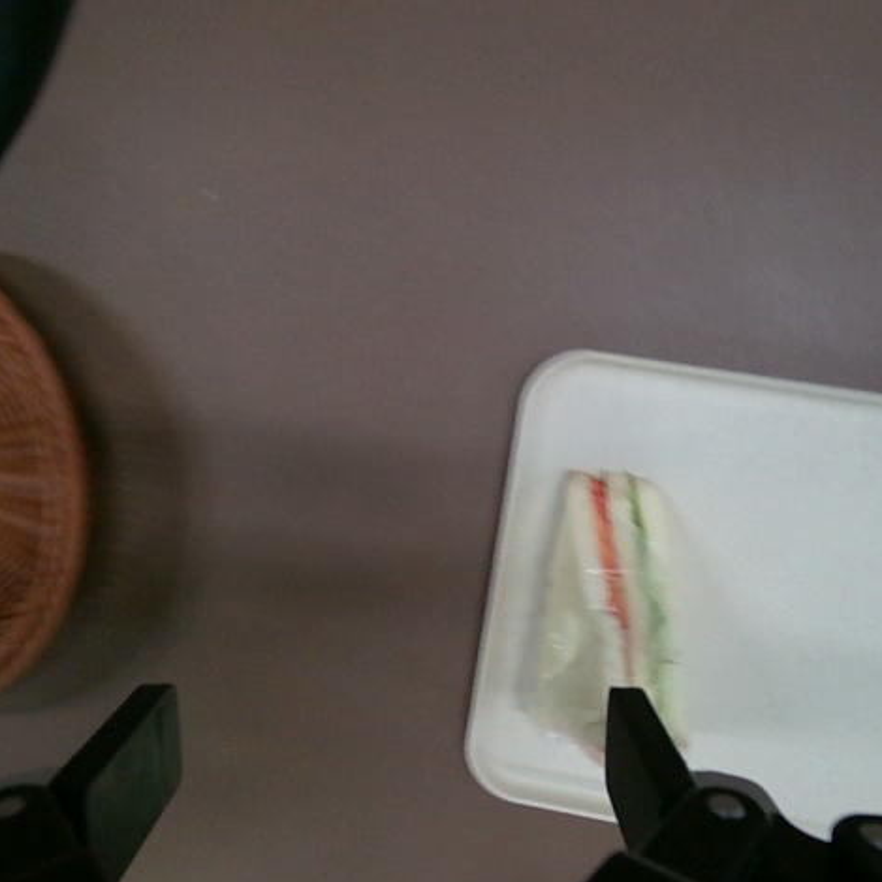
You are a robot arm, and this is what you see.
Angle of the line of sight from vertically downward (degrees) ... 11°
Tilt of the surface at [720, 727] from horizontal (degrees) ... 0°
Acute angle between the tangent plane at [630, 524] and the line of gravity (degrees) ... 88°
